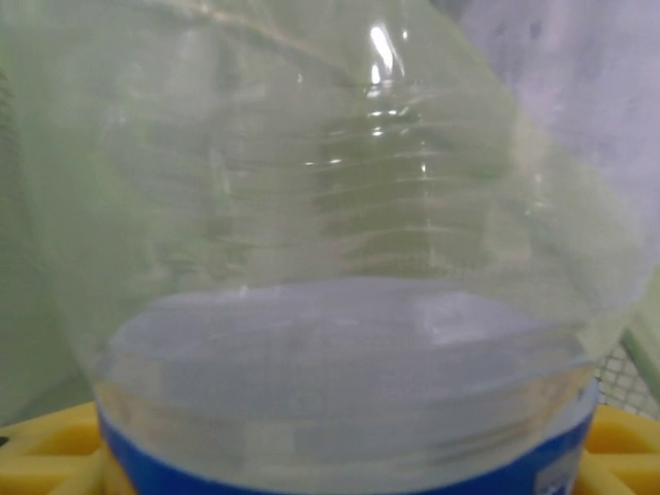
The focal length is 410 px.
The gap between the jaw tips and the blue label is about 43 millimeters.
